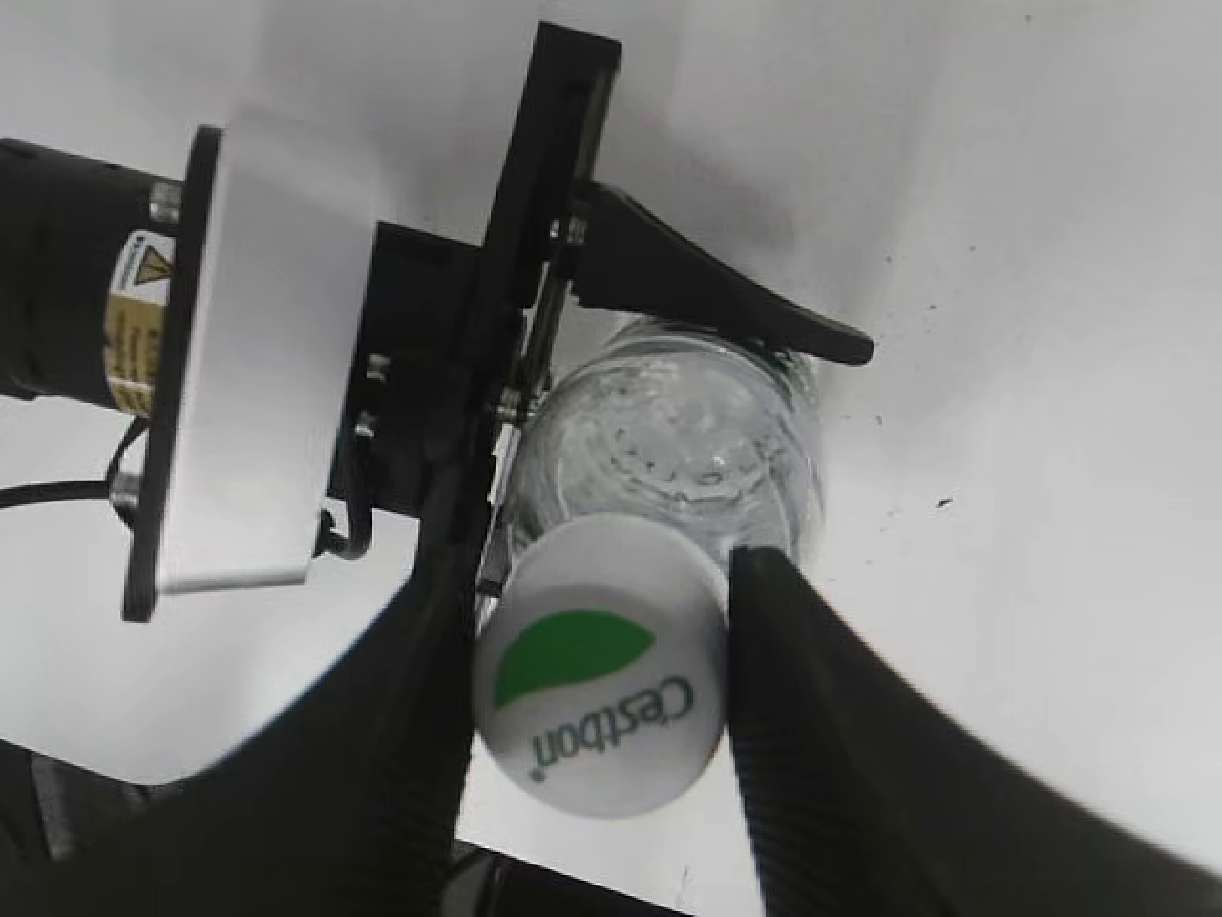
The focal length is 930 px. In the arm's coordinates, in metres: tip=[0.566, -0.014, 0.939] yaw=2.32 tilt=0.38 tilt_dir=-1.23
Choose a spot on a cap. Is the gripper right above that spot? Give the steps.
Cap: pixel (604, 700)
Where the gripper would land: (607, 619)
Gap right in the image: about 0.006 m
Gap up in the image: about 0.002 m
Image right, in the arm's axes = (cos(yaw), sin(yaw)) = (cos(2.32), sin(2.32)) = (-0.681, 0.732)
Image up, in the arm's axes = (-sin(yaw), cos(yaw)) = (-0.732, -0.681)
Move = gap right * image right + gap up * image up = 0.006 * (-0.681, 0.732) + 0.002 * (-0.732, -0.681) = (-0.006, 0.003) m
Target = tip + move = (0.566, -0.014) + (-0.006, 0.003) = (0.560, -0.011) m
Distance to move = sqrt((-0.006)^2 + 0.003^2) = 0.007 m
Lined up (within 0.02 m)? 0.007 < 0.02, so yes
